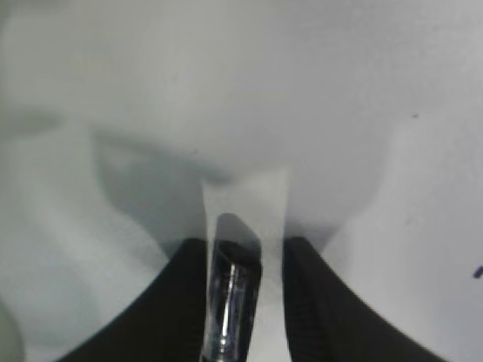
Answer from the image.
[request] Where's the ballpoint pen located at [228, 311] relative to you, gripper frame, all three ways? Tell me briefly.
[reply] 0.005 m to the left, 0.004 m down and 0.013 m back in the gripper frame.
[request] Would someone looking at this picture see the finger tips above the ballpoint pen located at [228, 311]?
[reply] Yes.
